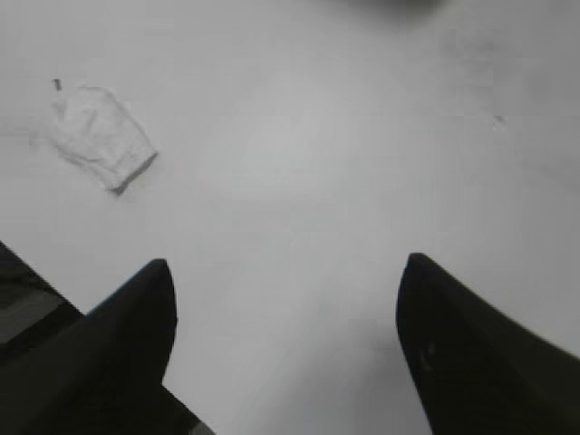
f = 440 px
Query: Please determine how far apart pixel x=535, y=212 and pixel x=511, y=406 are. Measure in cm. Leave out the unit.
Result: 23.0
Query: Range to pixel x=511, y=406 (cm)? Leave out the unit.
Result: 6.6
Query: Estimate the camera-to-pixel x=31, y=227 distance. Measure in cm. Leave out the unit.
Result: 30.5
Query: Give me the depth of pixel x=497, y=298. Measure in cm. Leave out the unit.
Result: 26.3
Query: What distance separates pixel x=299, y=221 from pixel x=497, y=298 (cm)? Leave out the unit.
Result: 12.6
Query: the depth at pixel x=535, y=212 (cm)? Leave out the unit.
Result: 26.6
